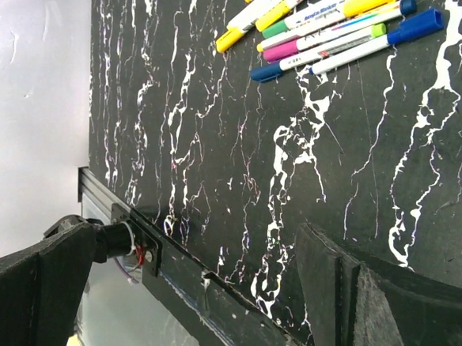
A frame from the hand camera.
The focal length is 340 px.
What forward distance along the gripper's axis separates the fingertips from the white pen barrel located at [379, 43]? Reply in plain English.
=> It's 6.6 in.
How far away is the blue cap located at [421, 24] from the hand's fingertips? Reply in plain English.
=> Roughly 8.6 in.
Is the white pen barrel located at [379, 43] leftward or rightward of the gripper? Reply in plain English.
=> Looks like right.
